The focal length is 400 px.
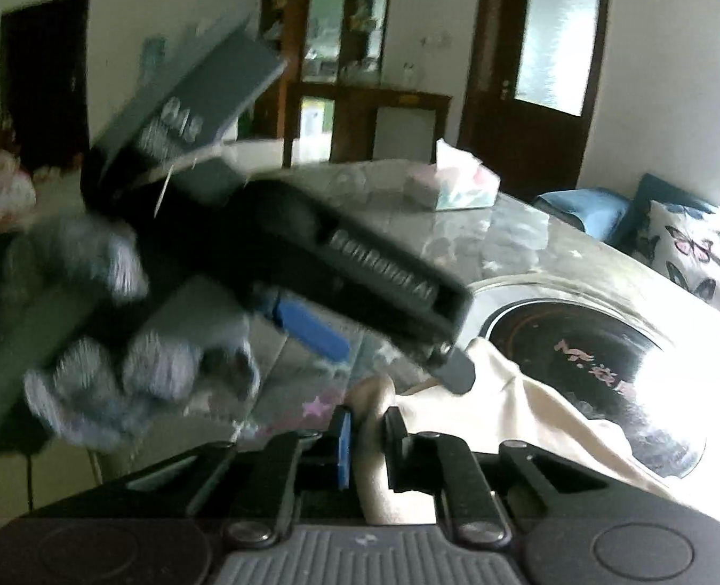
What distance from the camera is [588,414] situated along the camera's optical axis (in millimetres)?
256

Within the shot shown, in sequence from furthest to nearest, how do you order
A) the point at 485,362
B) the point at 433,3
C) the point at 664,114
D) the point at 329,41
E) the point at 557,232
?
the point at 329,41 → the point at 433,3 → the point at 664,114 → the point at 557,232 → the point at 485,362

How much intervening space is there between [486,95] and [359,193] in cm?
216.5

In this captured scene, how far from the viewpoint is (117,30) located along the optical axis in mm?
2832

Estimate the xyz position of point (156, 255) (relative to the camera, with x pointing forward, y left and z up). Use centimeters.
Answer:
(12.9, 7.3, 1.4)

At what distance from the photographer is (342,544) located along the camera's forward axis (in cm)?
5.1

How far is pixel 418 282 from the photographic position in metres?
0.132

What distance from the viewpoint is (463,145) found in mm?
2418

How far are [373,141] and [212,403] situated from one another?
303.1 centimetres

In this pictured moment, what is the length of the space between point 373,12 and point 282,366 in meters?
3.460

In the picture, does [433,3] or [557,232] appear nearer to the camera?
[557,232]

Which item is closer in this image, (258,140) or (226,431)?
(226,431)

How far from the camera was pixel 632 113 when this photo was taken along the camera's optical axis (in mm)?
1464

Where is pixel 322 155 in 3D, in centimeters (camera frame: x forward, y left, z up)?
(385.1, 37.6, 138.7)

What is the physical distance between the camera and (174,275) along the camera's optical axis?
0.429 ft

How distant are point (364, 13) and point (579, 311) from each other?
3.409 m

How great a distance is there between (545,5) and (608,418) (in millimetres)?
2694

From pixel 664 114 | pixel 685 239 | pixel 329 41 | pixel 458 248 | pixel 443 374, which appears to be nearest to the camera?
pixel 443 374

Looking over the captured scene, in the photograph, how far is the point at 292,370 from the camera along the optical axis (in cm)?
27.0

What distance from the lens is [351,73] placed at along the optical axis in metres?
2.534

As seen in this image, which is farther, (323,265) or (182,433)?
(182,433)

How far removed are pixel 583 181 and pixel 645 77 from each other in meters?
0.690

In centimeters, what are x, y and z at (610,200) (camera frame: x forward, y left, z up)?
(140.8, -105.7, 40.8)
